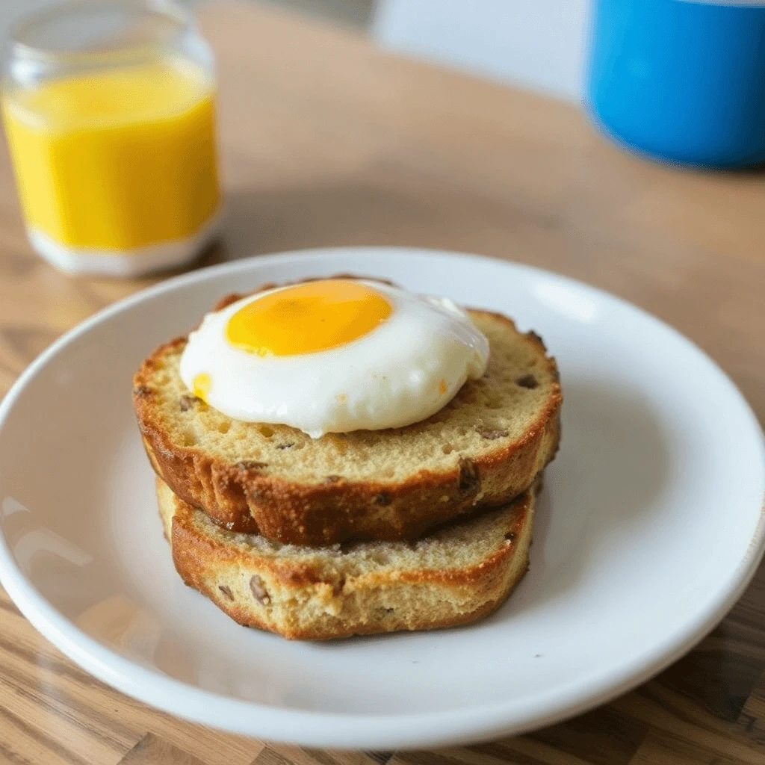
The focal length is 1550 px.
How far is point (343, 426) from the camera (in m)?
0.391
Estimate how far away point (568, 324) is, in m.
0.479
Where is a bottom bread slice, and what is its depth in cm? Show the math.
Location: (352, 573)
Edge pixels: (175, 567), (524, 573)
Apparent size = √((524 - 175)² + (573 - 567)²) = 349 px
Real size ≈ 8.5 cm
Depth = focal length × real size / apparent size = 1550 × 8.5 / 349 = 37.8 cm
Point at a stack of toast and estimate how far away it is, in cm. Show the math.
Location: (356, 500)
Edge pixels: (163, 518), (540, 482)
Apparent size = √((540 - 163)² + (518 - 482)²) = 379 px
Real size ≈ 9.5 cm
Depth = focal length × real size / apparent size = 1550 × 9.5 / 379 = 38.9 cm
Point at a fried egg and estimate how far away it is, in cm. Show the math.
Location: (335, 356)
Edge pixels: (181, 361), (488, 350)
Apparent size = √((488 - 181)² + (361 - 350)²) = 307 px
Real size ≈ 8.0 cm
Depth = focal length × real size / apparent size = 1550 × 8.0 / 307 = 40.4 cm
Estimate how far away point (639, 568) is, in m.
0.386
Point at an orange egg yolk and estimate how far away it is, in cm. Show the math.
Location: (307, 317)
Edge pixels: (225, 335), (388, 302)
Apparent size = √((388 - 225)² + (335 - 302)²) = 166 px
Real size ≈ 4.4 cm
Depth = focal length × real size / apparent size = 1550 × 4.4 / 166 = 41.1 cm
